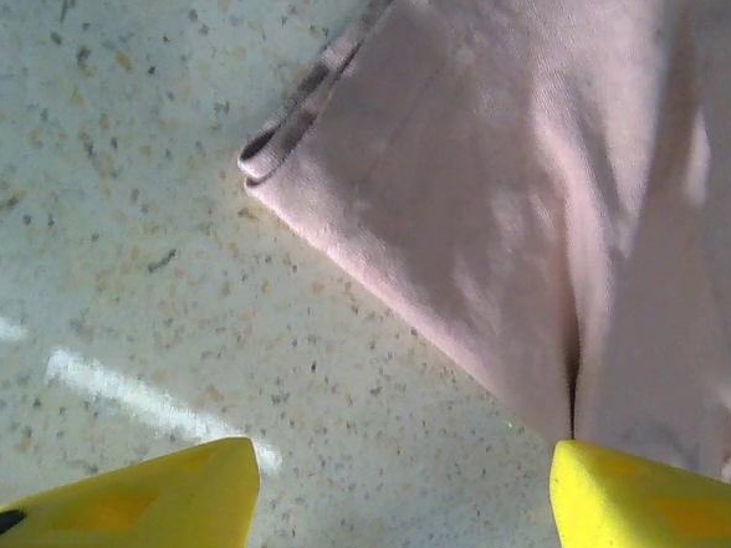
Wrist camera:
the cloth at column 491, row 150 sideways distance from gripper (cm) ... right: 2.7
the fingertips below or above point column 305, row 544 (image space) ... above
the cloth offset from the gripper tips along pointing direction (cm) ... 8.8
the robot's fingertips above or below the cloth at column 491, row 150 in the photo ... below
